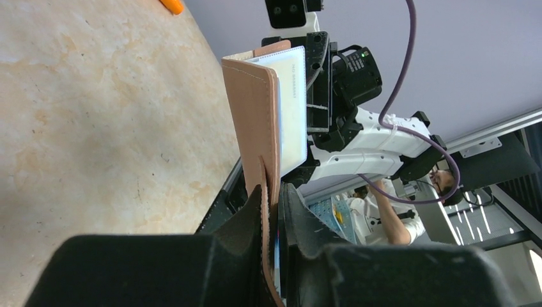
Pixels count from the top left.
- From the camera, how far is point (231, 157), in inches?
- Roughly 22.6 in.
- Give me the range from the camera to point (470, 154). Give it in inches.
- Roughly 34.8 in.
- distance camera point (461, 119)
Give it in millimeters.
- Roughly 769 mm.
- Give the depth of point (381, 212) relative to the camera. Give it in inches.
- Roughly 57.9 in.
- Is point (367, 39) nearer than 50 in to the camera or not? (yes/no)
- Yes.
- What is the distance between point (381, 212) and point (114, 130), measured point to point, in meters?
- Roughly 1.414 m.
